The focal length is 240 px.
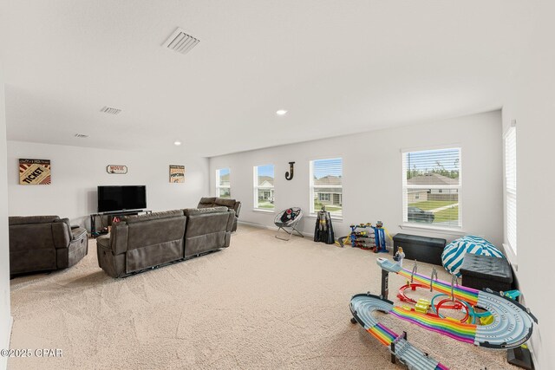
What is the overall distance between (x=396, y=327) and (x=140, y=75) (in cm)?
355

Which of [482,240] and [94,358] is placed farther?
[482,240]

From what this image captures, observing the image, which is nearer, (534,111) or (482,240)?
(534,111)

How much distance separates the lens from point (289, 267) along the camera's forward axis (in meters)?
3.87

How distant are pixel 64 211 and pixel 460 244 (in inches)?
350

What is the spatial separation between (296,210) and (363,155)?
226 cm

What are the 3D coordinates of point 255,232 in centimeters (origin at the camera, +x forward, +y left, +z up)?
(664, 62, -135)

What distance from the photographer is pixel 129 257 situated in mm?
3445

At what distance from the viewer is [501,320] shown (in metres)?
1.64

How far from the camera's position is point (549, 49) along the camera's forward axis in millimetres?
1374

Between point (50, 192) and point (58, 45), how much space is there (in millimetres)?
6121

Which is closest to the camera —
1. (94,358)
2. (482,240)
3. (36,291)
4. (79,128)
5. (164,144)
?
(94,358)

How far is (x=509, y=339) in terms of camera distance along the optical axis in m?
1.45

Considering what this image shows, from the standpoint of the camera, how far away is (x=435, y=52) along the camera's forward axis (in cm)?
202

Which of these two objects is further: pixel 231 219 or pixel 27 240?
pixel 231 219

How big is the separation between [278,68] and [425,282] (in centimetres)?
260

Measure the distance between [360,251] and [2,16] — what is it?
17.3 feet

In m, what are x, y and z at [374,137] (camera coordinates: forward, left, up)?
(5.03, -2.07, 1.02)

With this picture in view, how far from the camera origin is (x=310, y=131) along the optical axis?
498 centimetres

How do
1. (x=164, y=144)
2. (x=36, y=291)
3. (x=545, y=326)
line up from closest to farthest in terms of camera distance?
(x=545, y=326)
(x=36, y=291)
(x=164, y=144)

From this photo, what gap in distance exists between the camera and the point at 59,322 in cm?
233

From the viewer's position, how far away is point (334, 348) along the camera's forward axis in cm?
195

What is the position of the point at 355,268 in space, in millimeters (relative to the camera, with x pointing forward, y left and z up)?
(3793, -1251, -1342)
